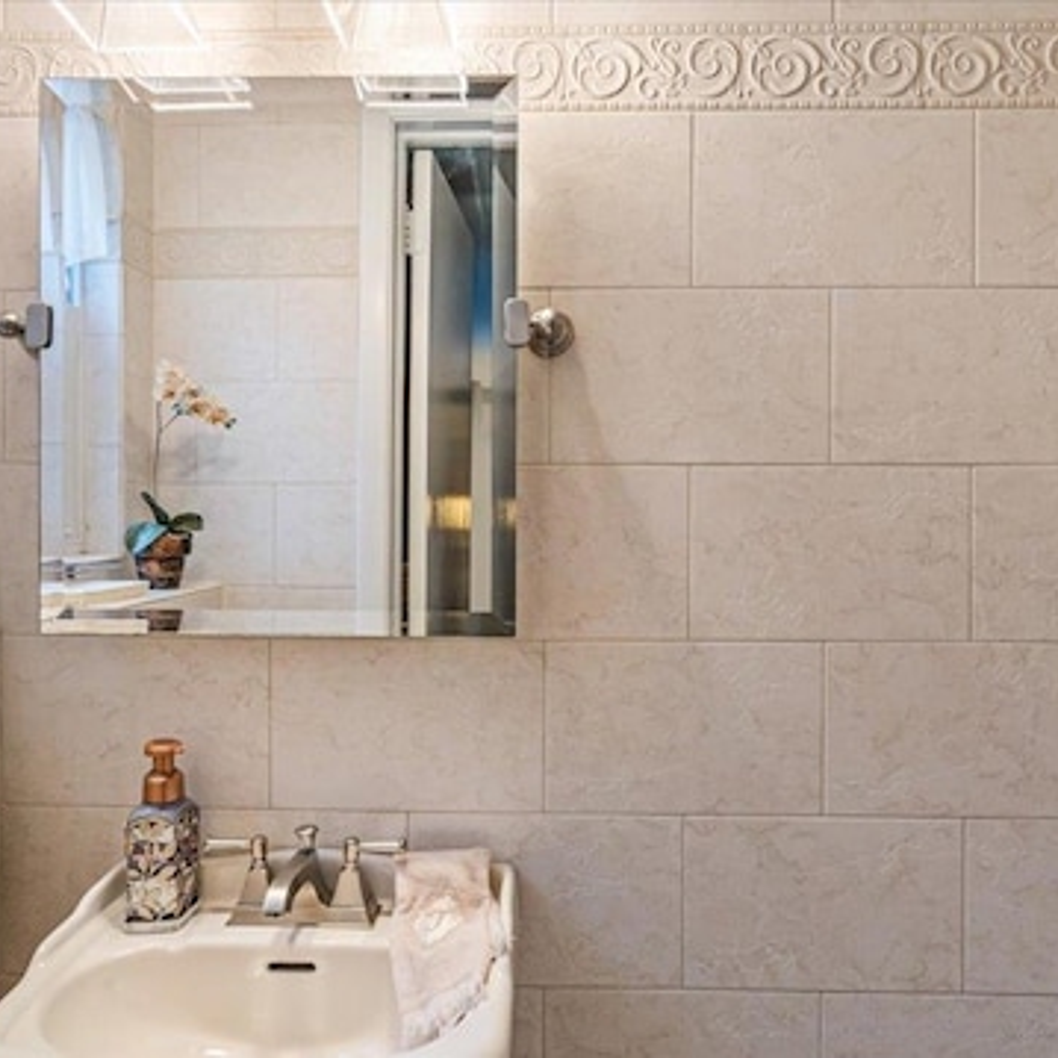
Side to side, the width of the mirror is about 0.56 metres.
